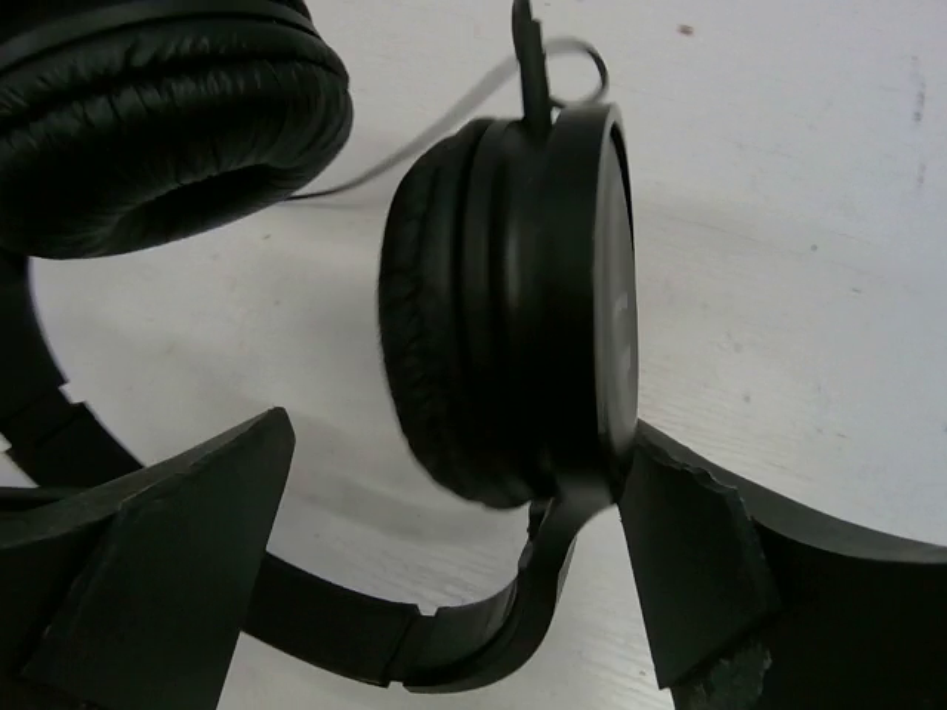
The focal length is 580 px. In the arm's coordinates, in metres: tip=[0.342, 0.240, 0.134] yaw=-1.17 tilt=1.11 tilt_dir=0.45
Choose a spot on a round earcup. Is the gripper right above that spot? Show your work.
Round earcup: pixel (452, 440)
Going straight down, the gripper lands at: (449, 428)
Gap right in the picture ≈ 0.007 m
Gap up in the picture ≈ -0.007 m
Picture right, in the arm's axes = (cos(yaw), sin(yaw)) = (cos(-1.17), sin(-1.17)) = (0.390, -0.921)
Picture up, in the arm's axes = (-sin(yaw), cos(yaw)) = (0.921, 0.390)
Move = gap right * picture right + gap up * picture up = 0.007 * (0.390, -0.921) + (-0.007) * (0.921, 0.390) = (-0.004, -0.009) m
Goal = tip + move = (0.342, 0.240) + (-0.004, -0.009) = (0.338, 0.231) m
Distance to move = sqrt((-0.004)^2 + (-0.009)^2) = 0.010 m
Lined up (within 0.02 m)? 0.010 < 0.02, so yes
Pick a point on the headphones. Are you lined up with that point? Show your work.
Headphones: pixel (196, 111)
Going straight down, the gripper lands at: (449, 428)
Gap right in the picture ≈ -0.031 m
Gap up in the picture ≈ 0.041 m
Picture right, in the arm's axes = (cos(yaw), sin(yaw)) = (cos(-1.17), sin(-1.17)) = (0.390, -0.921)
Picture up, in the arm's axes = (-sin(yaw), cos(yaw)) = (0.921, 0.390)
Move = gap right * picture right + gap up * picture up = -0.031 * (0.390, -0.921) + 0.041 * (0.921, 0.390) = (0.026, 0.045) m
Goal = tip + move = (0.342, 0.240) + (0.026, 0.045) = (0.368, 0.285) m
Distance to move = sqrt(0.026^2 + 0.045^2) = 0.052 m
Lined up (within 0.02 m)? 0.052 >= 0.02, so no
